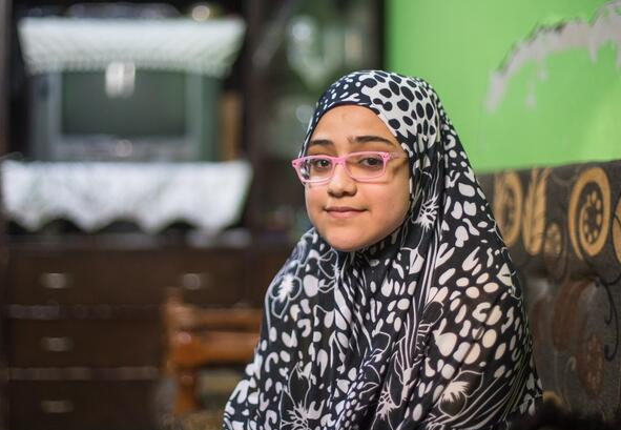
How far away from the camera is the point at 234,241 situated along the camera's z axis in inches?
143

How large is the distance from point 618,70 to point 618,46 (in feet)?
0.14

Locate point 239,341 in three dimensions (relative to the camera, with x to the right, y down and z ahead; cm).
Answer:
(-20, 35, 244)

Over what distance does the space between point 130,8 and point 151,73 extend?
32cm

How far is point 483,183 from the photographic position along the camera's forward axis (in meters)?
2.04

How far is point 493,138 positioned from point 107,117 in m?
2.04

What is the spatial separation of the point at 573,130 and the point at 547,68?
0.20 metres

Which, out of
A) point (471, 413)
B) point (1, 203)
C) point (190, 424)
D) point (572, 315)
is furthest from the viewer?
point (1, 203)

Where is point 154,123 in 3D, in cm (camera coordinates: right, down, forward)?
(-68, -40, 382)

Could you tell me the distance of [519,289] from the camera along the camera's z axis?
123 cm

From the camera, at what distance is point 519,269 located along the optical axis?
70.6 inches

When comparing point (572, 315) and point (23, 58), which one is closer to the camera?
point (572, 315)

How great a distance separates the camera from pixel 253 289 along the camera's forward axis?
3.61 meters

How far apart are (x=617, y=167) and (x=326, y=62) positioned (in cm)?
228

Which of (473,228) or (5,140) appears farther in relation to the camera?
(5,140)

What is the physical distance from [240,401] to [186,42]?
252 centimetres

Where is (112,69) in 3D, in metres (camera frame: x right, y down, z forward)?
(-0.85, -0.63, 3.78)

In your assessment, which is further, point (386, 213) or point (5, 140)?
point (5, 140)

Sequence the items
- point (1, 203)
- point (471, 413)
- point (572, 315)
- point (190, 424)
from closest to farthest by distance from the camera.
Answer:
1. point (471, 413)
2. point (572, 315)
3. point (190, 424)
4. point (1, 203)

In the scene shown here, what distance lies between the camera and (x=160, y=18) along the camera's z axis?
12.5ft

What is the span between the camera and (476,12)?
240 centimetres

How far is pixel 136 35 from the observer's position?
3742mm

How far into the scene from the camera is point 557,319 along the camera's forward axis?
1.58 metres
